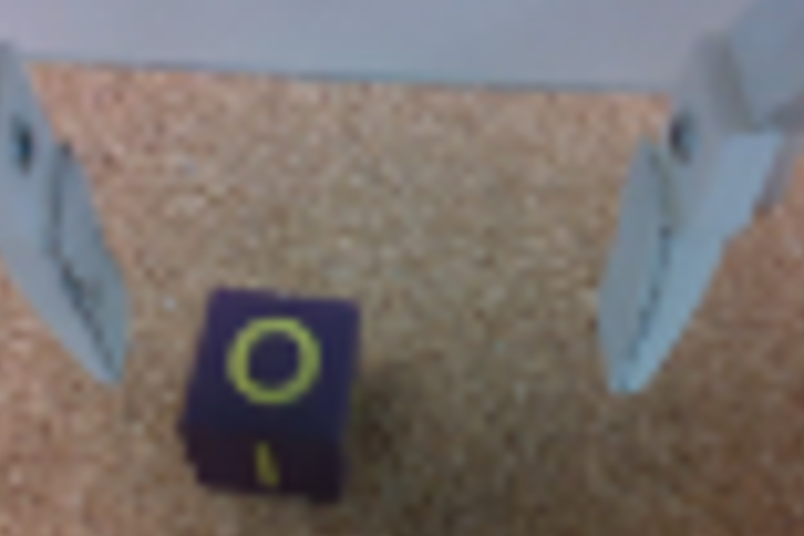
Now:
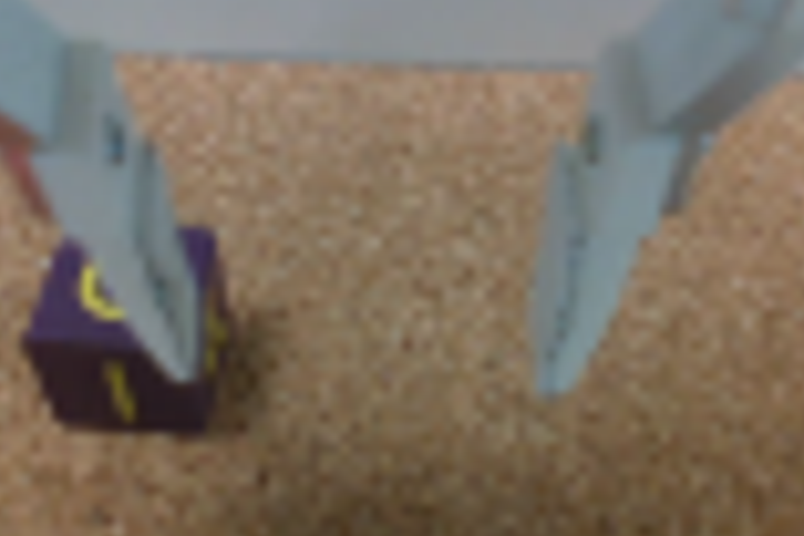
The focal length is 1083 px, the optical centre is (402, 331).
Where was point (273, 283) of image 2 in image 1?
[399, 333]
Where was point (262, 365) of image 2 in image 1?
[393, 423]
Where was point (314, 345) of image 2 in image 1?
[443, 401]
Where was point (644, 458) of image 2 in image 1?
[780, 528]
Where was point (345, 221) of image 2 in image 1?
[468, 263]
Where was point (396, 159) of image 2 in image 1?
[518, 192]
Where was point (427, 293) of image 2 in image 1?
[554, 344]
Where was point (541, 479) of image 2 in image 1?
out of view
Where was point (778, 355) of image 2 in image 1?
out of view
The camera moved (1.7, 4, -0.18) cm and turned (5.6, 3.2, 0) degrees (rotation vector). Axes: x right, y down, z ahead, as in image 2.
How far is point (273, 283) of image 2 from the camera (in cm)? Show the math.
Same point in image 1: (399, 333)
Lens distortion: small
Corrected for the turn = (399, 333) rotated by (-5.6, -3.2, 0) degrees = (338, 439)
Parallax in y = 439 - 283 = 156 px
Pixels from centre = 439 - 331 = 108 px
Depth = (focal length * move down - pixels from centre * move ahead) / parallax = (1083 * 4 - 108 * (-0.18)) / 156 = (4332 - (-19.44)) / 156 = 4351.44 / 156 = 27.9 cm
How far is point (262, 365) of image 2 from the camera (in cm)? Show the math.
Same point in image 1: (393, 423)
Lens distortion: small
Corrected for the turn = (393, 423) rotated by (-5.6, -3.2, 0) degrees = (332, 531)
Parallax in y = 531 - 365 = 166 px
Pixels from centre = 531 - 331 = 200 px
Depth = (focal length * move down - pixels from centre * move ahead) / parallax = (1083 * 4 - 200 * (-0.18)) / 166 = (4332 - (-36)) / 166 = 4368 / 166 = 26.3 cm
